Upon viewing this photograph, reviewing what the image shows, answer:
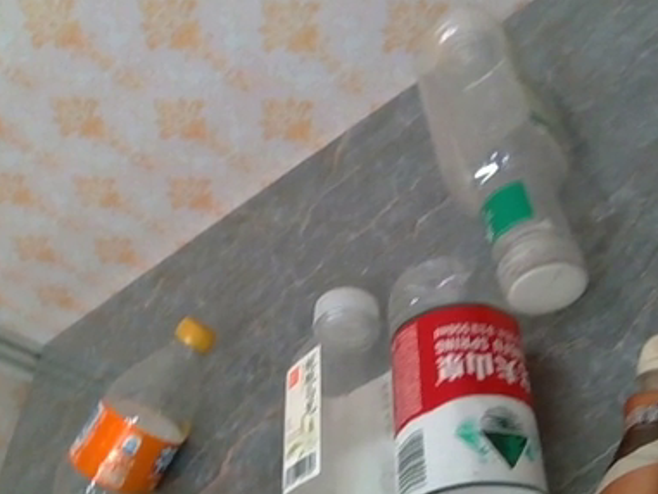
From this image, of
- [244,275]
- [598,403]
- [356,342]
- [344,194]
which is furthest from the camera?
[244,275]

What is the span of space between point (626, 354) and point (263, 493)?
0.249 meters

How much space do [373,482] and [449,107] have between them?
216mm

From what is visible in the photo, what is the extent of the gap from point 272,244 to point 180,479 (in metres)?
0.207

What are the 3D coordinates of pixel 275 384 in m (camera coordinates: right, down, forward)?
(-0.038, 0.099, 0.483)

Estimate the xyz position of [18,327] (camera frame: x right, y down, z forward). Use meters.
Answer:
(-0.413, 0.108, 0.916)

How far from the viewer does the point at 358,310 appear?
400mm

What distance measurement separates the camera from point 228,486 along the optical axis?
46.2 centimetres

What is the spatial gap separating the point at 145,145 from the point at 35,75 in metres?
0.106

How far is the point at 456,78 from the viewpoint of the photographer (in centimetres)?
39.4

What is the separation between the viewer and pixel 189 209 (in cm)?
70.5

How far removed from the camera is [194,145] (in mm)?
637

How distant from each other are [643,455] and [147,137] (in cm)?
52.3

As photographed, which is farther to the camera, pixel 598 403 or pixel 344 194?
pixel 344 194

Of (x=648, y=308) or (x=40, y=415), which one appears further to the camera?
(x=40, y=415)

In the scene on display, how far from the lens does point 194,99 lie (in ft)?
1.959

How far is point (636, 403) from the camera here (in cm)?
24.5

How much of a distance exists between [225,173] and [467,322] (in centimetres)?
40.2

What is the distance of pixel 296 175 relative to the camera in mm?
624

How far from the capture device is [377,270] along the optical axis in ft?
1.521

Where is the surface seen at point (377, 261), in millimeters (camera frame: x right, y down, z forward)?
(34, 11, 469)

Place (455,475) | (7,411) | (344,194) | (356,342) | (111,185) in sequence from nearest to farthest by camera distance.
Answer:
(455,475) < (356,342) < (344,194) < (111,185) < (7,411)

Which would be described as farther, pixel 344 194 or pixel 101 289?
pixel 101 289
